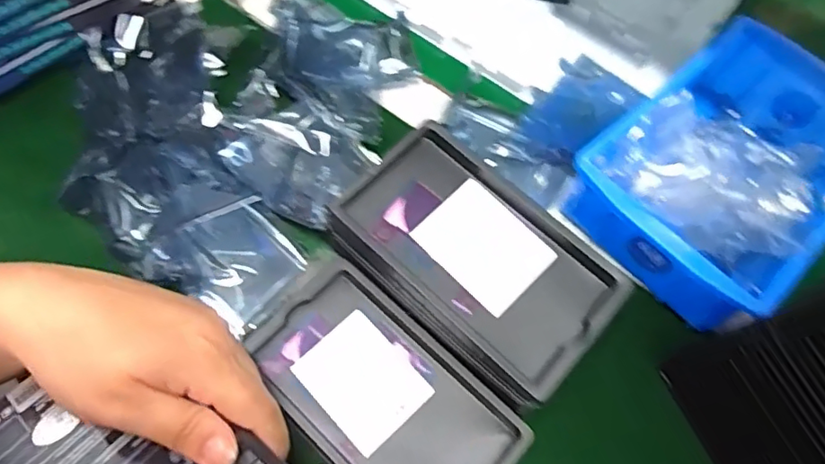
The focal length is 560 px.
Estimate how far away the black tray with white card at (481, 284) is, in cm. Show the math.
Endpoints: (376, 169), (584, 354)
True size ≈ 16.4 cm
Size in pixels = √((584 − 376)² + (354 − 169)²) = 278 px
Distance from the camera = focal length × true size / size in pixels = 560 × 16.4 / 278 = 33.0 cm
